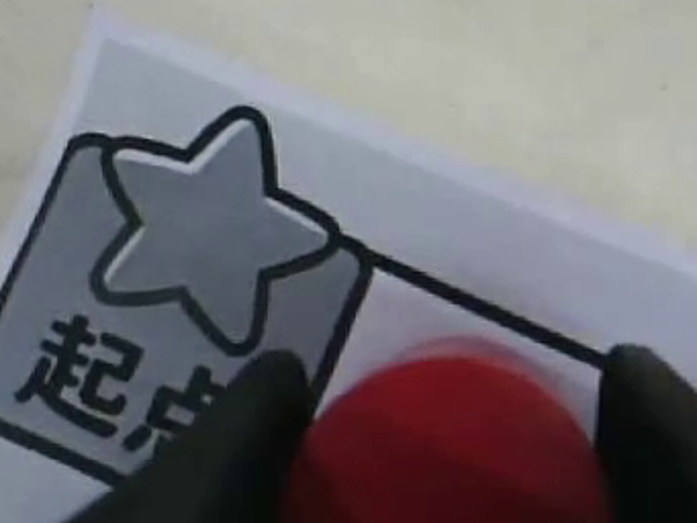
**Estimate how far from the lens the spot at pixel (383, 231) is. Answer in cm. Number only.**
15.8

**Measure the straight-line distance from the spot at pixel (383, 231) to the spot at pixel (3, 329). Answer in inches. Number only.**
2.5

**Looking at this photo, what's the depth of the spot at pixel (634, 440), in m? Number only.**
0.101

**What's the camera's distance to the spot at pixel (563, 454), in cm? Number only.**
10.1

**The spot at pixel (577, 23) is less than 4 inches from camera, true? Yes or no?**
No.

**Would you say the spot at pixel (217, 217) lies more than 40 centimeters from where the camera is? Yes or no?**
No.

